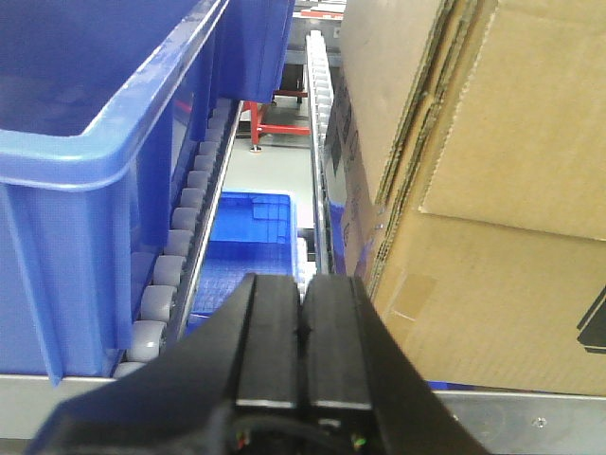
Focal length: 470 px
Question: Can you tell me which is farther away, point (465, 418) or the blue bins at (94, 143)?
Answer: Point (465, 418).

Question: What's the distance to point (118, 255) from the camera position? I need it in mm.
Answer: 263 mm.

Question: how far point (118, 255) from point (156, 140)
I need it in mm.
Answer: 91 mm.

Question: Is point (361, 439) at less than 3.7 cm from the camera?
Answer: No.

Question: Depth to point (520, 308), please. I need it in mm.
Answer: 264 mm.

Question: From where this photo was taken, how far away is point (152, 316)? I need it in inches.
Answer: 14.3 in.

